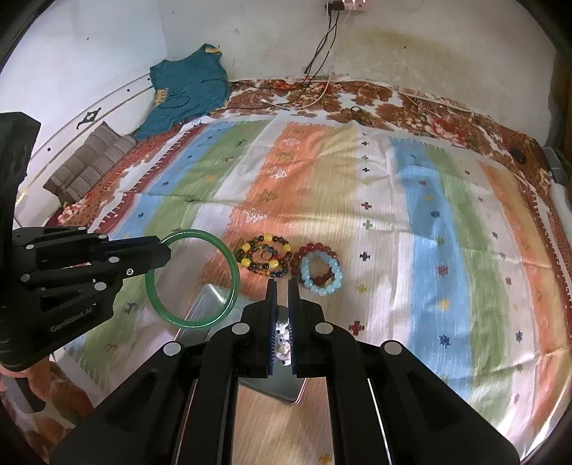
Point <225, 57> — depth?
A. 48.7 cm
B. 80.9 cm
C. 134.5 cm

B. 80.9 cm

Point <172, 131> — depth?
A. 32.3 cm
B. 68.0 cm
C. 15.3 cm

B. 68.0 cm

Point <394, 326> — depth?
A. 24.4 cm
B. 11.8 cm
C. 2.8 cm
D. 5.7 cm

A. 24.4 cm

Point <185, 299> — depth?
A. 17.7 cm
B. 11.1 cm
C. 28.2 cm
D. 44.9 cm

C. 28.2 cm

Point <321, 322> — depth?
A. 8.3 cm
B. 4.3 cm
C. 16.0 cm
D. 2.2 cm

A. 8.3 cm

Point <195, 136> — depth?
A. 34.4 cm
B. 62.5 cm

B. 62.5 cm

